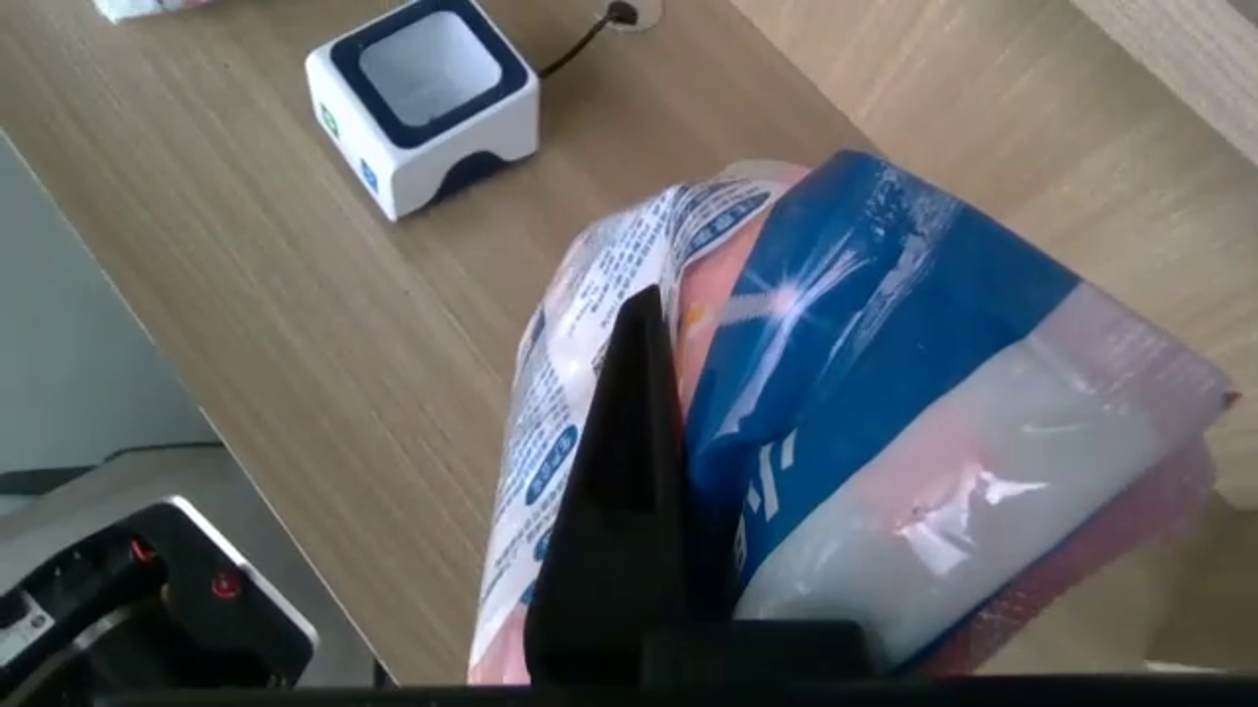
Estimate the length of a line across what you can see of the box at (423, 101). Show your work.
Real size ≈ 12.3 cm
Edges: (338, 145), (518, 53)
Size in pixels = sqrt((518 - 338)^2 + (145 - 53)^2) = 202 px
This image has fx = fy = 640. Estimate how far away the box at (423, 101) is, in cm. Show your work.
Depth = focal length * real size / size in pixels = 640 * 12.3 / 202 = 39.0 cm
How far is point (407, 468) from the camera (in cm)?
35.3
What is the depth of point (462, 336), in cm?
38.6
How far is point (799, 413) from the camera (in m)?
0.076
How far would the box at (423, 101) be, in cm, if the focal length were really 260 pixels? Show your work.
Depth = focal length * real size / size in pixels = 260 * 12.3 / 202 = 15.8 cm
